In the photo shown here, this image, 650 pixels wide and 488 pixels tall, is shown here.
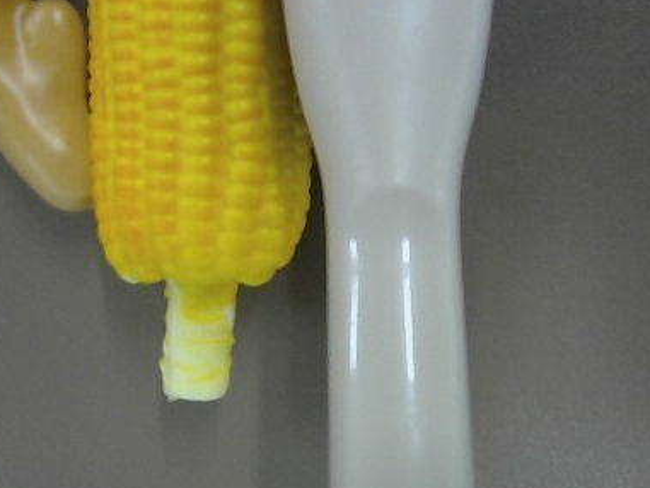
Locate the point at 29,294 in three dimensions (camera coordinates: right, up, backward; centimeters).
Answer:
(-8.2, -1.4, -22.1)

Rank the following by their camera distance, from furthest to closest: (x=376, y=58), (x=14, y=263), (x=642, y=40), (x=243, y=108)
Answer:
(x=14, y=263) > (x=642, y=40) > (x=243, y=108) > (x=376, y=58)

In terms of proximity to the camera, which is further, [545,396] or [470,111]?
[545,396]

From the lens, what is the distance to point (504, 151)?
0.666 ft

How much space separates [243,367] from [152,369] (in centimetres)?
2.6

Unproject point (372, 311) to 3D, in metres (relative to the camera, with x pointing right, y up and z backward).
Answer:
(0.008, -0.011, -0.131)

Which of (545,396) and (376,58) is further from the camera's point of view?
(545,396)

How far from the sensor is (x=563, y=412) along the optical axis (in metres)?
0.214

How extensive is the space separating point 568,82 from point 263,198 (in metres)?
0.086

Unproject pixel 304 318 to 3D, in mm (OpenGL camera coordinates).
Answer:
(-6, -20, -215)

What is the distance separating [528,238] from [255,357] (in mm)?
81

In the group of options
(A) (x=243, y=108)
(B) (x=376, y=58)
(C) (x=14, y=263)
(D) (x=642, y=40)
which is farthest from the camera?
(C) (x=14, y=263)

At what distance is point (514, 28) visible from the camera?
0.647 feet

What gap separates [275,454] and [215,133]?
0.334 ft

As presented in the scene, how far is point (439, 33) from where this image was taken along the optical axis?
13.3 cm

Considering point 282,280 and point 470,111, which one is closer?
point 470,111

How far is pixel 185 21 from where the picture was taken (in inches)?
6.40

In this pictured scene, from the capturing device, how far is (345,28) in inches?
5.26

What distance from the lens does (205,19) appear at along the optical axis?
162mm

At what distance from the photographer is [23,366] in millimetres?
225

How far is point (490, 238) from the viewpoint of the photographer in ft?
0.680

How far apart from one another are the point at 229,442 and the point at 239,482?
12mm
